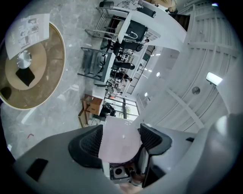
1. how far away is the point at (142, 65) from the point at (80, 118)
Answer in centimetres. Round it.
~864 centimetres
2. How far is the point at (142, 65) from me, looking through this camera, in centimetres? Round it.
~715 centimetres
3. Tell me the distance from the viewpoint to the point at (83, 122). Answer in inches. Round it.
~93 inches
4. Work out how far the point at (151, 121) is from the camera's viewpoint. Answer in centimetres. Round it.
~235 centimetres
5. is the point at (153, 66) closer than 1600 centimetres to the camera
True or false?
true
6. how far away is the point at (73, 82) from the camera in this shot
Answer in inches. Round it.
~46 inches
